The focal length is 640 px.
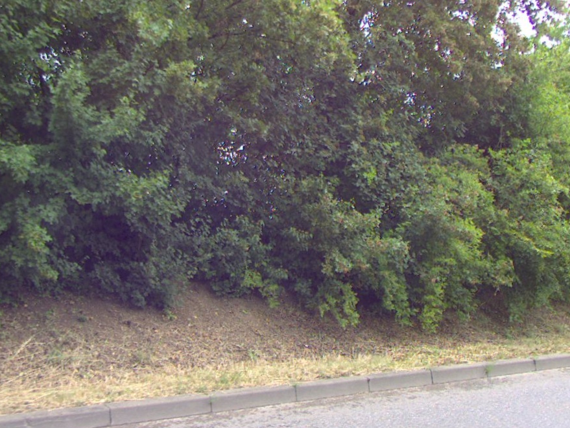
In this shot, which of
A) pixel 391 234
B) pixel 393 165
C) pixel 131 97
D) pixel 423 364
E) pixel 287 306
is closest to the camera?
pixel 131 97

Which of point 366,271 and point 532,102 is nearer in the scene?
point 366,271

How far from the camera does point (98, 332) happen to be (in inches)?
282

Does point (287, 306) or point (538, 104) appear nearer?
point (287, 306)

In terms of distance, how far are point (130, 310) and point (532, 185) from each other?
681 cm

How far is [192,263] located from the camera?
8.76 meters

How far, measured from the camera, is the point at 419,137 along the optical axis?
12.1 m

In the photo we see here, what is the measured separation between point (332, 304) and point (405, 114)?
4542 millimetres

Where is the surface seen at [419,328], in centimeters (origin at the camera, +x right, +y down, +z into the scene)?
(202, 171, 1022)

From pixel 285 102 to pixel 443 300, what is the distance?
12.9 feet

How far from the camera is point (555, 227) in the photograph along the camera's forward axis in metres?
11.4

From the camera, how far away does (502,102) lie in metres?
12.7

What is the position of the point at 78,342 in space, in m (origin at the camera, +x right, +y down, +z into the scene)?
(-2.30, 1.38, 6.83)

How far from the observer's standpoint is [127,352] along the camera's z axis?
691 centimetres

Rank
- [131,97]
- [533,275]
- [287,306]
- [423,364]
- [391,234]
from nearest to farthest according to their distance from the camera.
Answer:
1. [131,97]
2. [423,364]
3. [391,234]
4. [287,306]
5. [533,275]

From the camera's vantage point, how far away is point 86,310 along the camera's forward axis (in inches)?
292

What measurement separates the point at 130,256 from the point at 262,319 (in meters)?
2.02

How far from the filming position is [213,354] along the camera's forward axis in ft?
24.8

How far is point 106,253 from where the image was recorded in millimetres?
8316

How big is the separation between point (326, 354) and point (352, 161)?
2964mm

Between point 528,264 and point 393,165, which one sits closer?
point 393,165

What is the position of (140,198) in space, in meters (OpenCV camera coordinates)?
(-1.51, -0.16, 6.56)

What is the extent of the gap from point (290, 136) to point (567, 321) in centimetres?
647
